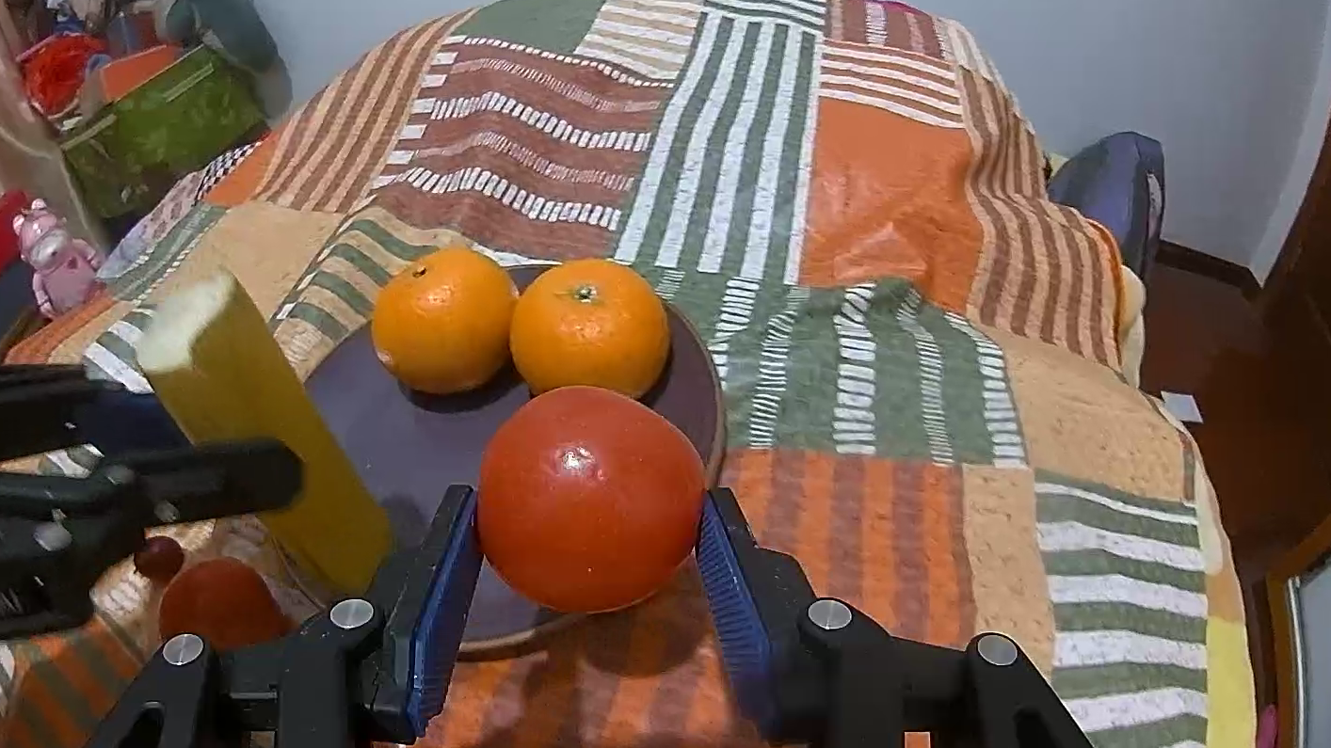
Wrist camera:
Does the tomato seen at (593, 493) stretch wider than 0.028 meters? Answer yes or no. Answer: yes
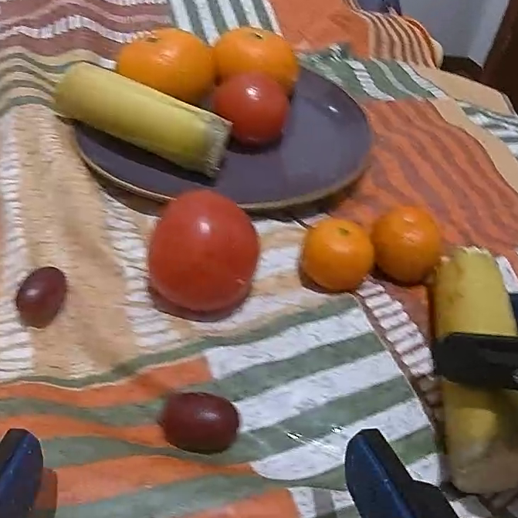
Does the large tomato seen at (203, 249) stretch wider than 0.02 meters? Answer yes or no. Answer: yes
